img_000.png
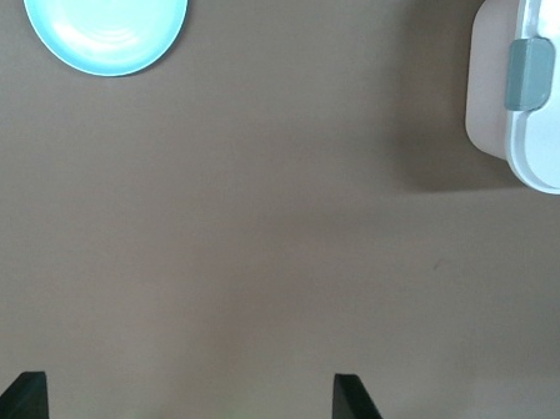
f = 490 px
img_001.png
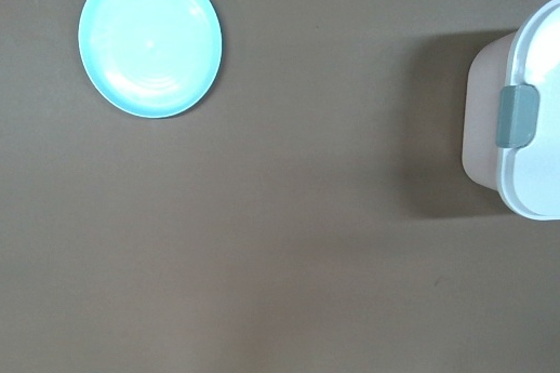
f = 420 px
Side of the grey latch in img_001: right.
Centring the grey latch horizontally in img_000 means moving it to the left.
